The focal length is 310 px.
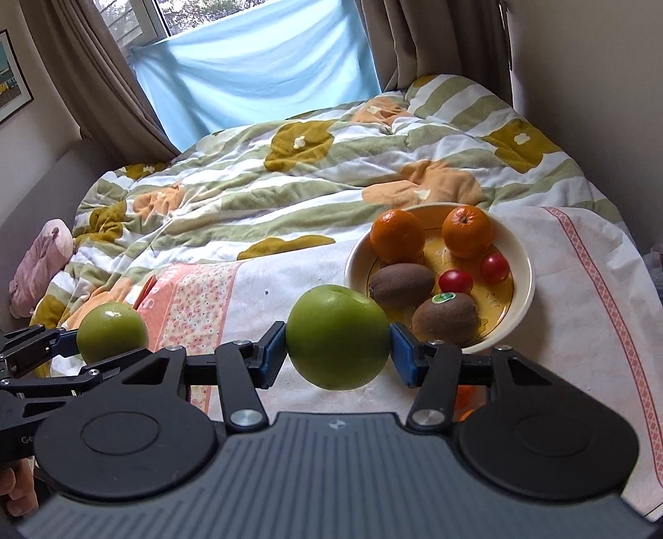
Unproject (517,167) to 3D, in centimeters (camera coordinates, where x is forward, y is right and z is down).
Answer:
(67.8, 47.4, -22.7)

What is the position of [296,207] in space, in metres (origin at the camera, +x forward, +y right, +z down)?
(0.796, -0.101, -0.124)

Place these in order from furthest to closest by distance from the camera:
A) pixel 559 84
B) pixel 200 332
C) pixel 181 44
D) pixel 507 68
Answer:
pixel 181 44 → pixel 507 68 → pixel 559 84 → pixel 200 332

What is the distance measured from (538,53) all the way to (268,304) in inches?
49.32

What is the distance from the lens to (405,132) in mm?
851

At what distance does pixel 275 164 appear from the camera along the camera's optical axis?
96.0 centimetres

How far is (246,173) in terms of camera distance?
0.986 m

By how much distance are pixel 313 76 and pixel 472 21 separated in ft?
2.615

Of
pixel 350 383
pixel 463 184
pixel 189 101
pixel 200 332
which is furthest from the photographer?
pixel 189 101

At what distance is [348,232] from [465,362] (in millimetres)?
607

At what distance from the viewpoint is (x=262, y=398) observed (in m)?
0.288

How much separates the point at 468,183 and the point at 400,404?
1.901ft

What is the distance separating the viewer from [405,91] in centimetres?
115.3

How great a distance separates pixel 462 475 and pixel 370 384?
0.817 ft

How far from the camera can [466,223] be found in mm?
308

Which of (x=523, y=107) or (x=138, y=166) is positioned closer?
(x=523, y=107)

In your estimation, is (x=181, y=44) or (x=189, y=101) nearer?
(x=181, y=44)

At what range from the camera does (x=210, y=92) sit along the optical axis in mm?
1337

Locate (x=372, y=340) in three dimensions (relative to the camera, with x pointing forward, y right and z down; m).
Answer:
(0.120, 0.015, 0.034)

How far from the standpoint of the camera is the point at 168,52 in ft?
3.756

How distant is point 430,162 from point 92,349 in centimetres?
80.8

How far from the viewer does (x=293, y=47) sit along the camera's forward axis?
1218 millimetres

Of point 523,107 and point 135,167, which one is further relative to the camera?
point 135,167
